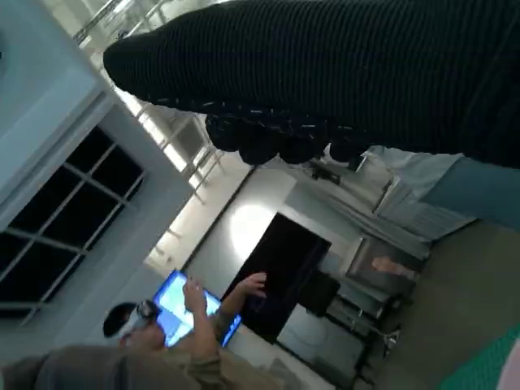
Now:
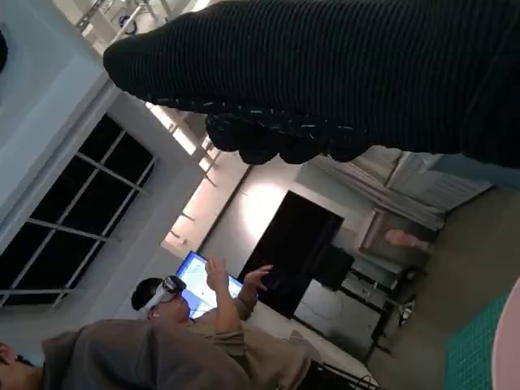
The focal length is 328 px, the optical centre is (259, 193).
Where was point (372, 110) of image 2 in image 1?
on the gripper
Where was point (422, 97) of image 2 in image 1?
on the gripper
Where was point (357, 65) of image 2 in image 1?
on the gripper
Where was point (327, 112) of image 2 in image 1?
on the gripper
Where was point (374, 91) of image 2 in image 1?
on the gripper
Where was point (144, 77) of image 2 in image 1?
on the gripper
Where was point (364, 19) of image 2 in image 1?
on the gripper
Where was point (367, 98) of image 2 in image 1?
on the gripper
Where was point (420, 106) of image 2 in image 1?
on the gripper
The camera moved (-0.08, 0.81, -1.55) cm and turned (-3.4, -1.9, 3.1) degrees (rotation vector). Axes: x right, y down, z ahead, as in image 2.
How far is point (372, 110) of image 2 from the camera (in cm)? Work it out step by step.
Same point in image 1: it moves with the camera, so can't triangulate
Depth ≈ 6.4 cm
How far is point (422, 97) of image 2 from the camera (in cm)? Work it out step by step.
Same point in image 1: it moves with the camera, so can't triangulate
Depth ≈ 5.9 cm
